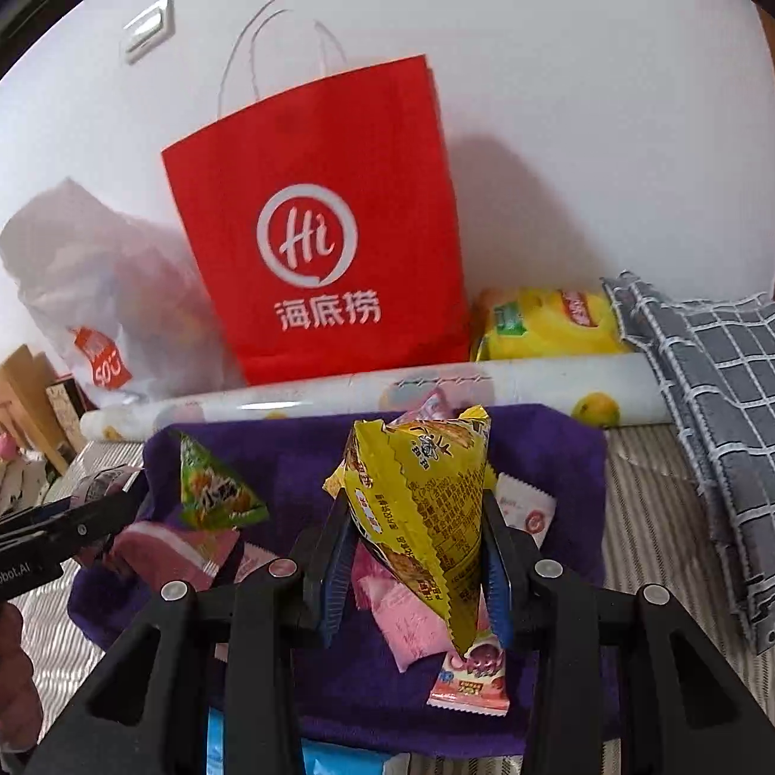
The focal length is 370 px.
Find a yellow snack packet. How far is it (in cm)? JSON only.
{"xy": [413, 477], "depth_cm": 8.4}
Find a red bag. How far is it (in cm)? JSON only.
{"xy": [317, 197], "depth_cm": 22.3}
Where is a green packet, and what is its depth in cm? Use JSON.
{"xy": [217, 499], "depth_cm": 22.5}
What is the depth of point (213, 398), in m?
0.295
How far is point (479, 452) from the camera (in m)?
0.104
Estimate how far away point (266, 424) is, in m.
0.273
